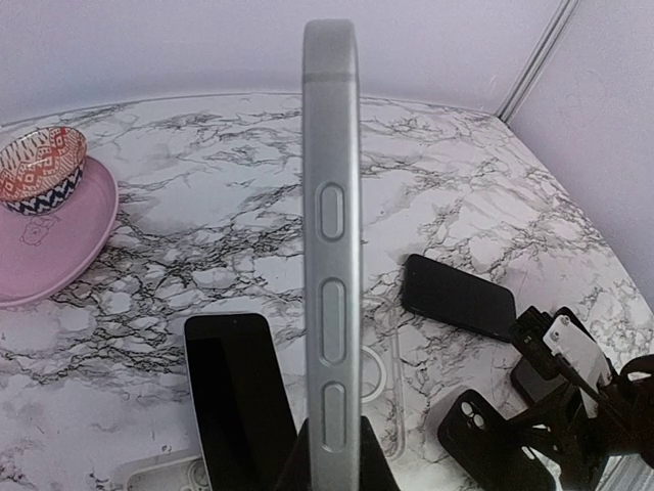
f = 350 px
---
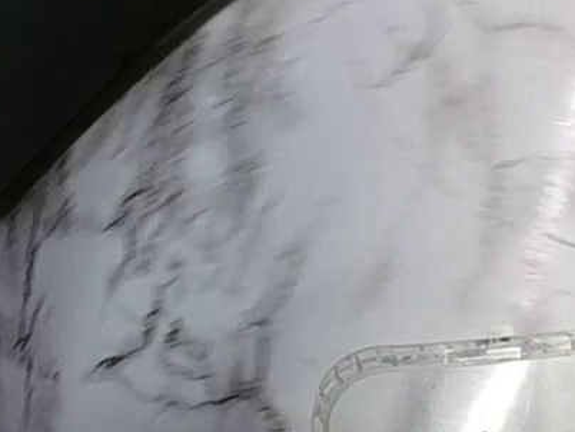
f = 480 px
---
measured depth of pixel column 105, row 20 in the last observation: 12cm
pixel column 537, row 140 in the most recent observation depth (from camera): 12cm
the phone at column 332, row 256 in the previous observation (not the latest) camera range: 6cm
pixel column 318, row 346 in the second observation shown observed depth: 12cm
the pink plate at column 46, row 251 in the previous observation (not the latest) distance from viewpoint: 26cm
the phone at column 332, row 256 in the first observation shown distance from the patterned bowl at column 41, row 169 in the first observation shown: 41cm
